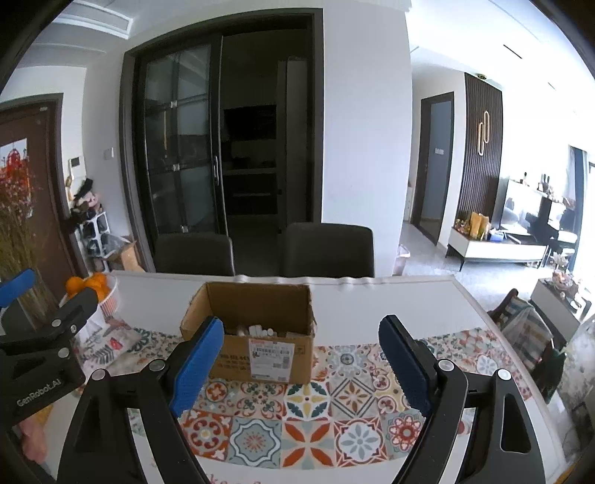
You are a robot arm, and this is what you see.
farther one between the point at [143, 362] and the point at [284, 174] ... The point at [284, 174].
nearer to lens (the point at [408, 101] / the point at [467, 410]) ... The point at [467, 410].
dist the point at [347, 69] to the point at [467, 410] ... 66.0 inches.
the point at [480, 293]/the point at [347, 69] farther from lens ... The point at [480, 293].
depth at the point at [390, 261] ... 67.5 inches.
